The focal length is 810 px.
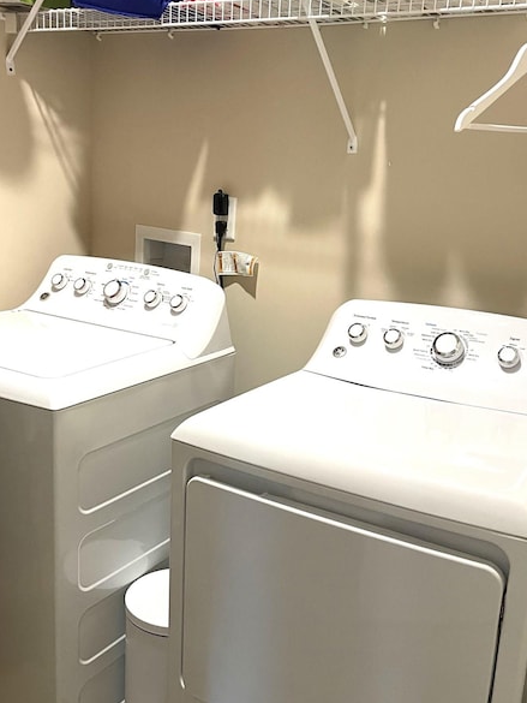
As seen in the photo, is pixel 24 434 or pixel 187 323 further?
pixel 187 323

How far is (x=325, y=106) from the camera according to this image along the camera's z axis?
2.06 metres

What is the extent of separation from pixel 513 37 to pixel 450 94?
17 centimetres

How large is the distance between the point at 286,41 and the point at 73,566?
4.54 feet

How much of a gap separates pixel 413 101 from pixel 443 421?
0.83 meters

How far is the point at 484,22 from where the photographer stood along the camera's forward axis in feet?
5.94

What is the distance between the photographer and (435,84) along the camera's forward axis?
6.22 feet

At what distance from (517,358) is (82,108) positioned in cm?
152

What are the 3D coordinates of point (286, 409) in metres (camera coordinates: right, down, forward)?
(0.04, 0.11, 1.55)

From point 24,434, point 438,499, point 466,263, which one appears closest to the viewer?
point 438,499

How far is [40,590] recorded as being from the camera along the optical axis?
1.69 metres

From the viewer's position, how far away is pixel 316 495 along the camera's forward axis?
1331 millimetres

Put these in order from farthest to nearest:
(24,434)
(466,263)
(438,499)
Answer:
(466,263), (24,434), (438,499)

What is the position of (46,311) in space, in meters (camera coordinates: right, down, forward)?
(-0.60, -0.11, 2.23)

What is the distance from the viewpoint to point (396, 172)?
1979 millimetres

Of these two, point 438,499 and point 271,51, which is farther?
point 271,51

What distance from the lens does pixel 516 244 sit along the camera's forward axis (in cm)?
185

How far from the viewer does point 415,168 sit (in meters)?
1.95

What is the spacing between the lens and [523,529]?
1.15 m

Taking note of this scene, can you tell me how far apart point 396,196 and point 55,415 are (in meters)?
0.98

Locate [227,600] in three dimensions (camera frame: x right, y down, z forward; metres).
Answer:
(-0.07, 0.45, 1.44)

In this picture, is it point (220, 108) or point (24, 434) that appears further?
point (220, 108)

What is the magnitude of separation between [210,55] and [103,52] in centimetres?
39
